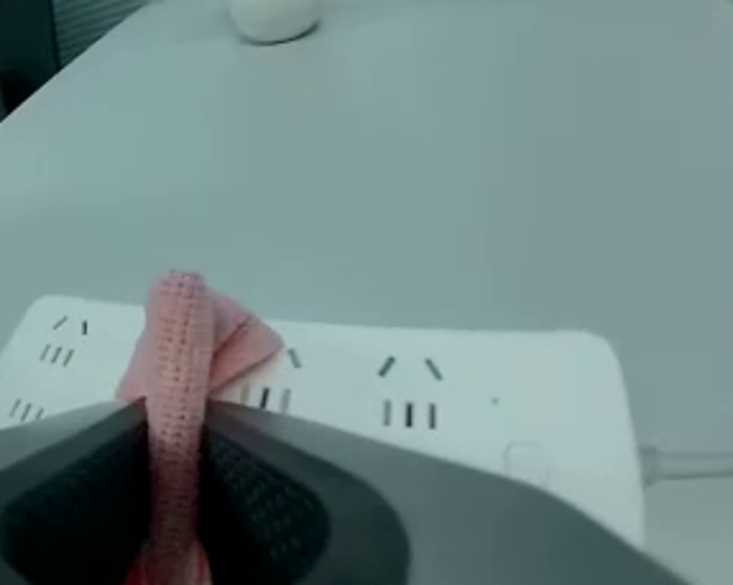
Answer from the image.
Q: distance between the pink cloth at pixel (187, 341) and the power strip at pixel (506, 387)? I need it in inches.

3.9 inches

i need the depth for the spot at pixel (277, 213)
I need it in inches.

8.2 inches

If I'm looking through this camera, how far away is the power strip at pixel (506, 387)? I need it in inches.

5.2 inches

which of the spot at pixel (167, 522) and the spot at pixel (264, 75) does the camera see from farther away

The spot at pixel (264, 75)

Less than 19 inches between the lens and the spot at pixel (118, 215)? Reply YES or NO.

YES

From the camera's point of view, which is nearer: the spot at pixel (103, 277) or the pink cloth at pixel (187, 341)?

The pink cloth at pixel (187, 341)

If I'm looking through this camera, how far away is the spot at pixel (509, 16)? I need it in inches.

14.8 inches

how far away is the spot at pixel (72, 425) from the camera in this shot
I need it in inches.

2.8 inches

